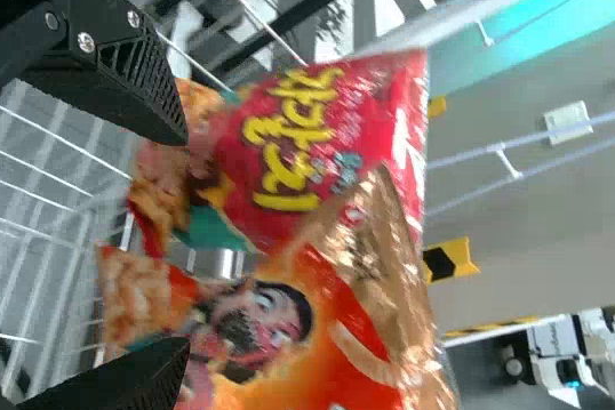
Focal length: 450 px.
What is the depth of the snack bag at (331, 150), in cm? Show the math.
Real size ≈ 15.2 cm
Edge pixels: (190, 155), (423, 148)
Size in the image = √((423 - 190)² + (155 - 148)²) = 233 px
Distance from the camera = focal length × real size / size in the image = 450 × 15.2 / 233 = 29.4 cm
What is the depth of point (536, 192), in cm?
133.8
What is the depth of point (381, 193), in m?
0.236
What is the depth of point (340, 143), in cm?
27.3
